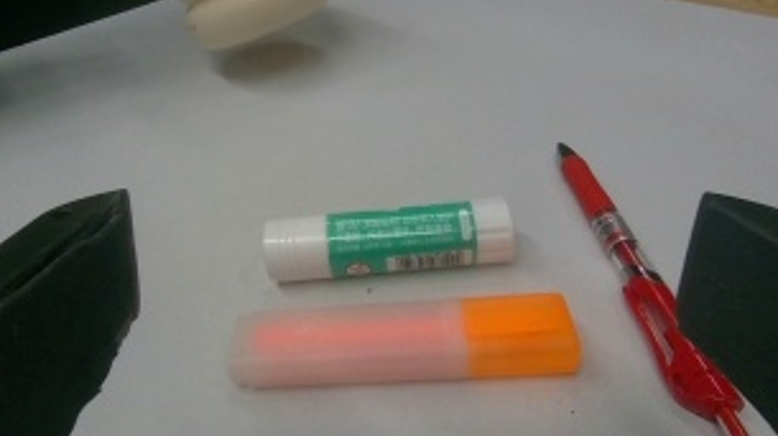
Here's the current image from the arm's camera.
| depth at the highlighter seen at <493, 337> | 0.176 m |
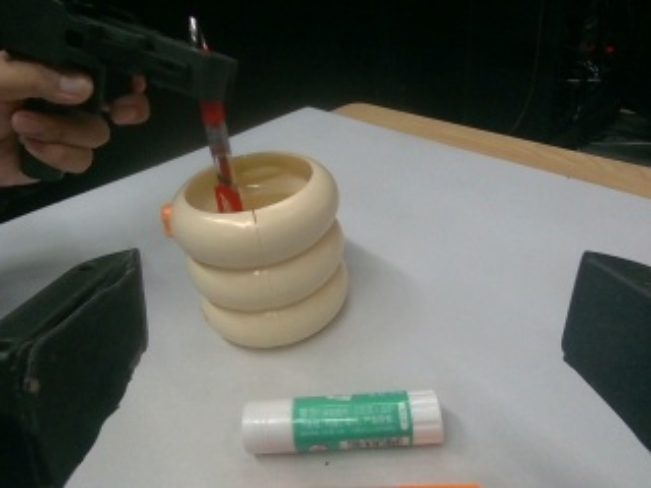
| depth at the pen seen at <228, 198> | 0.271 m |
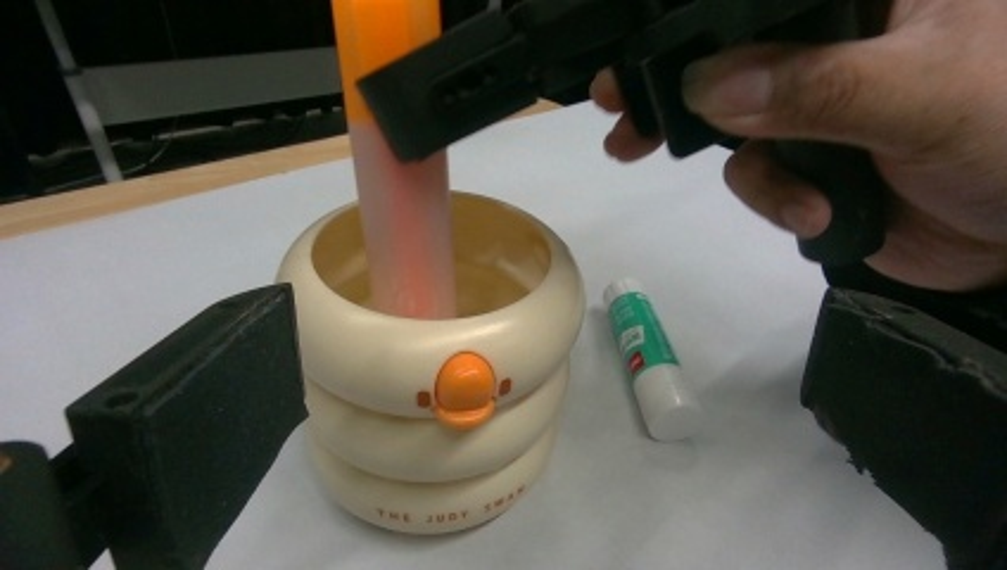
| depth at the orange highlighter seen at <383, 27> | 0.129 m |
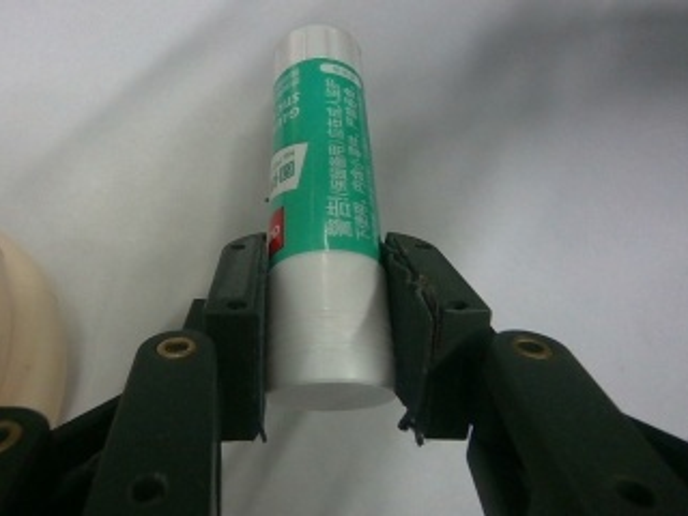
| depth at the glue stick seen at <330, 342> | 0.074 m |
